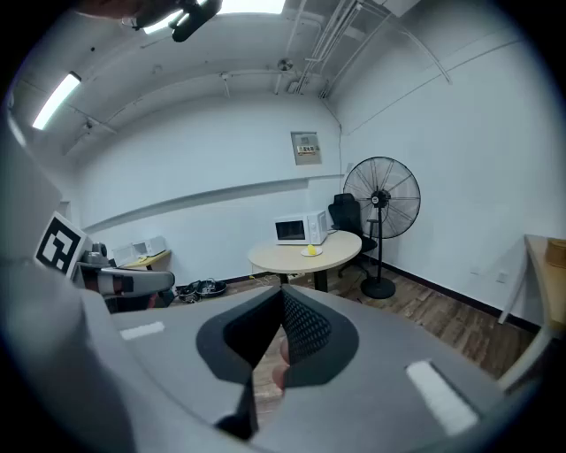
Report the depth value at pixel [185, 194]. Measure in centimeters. 166.5 cm
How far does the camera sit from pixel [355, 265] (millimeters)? 1930 mm
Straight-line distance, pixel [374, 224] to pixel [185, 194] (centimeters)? 250.4 cm
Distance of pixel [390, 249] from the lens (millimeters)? 1549 mm
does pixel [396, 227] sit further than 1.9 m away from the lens No
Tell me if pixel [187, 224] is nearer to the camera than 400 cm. Yes
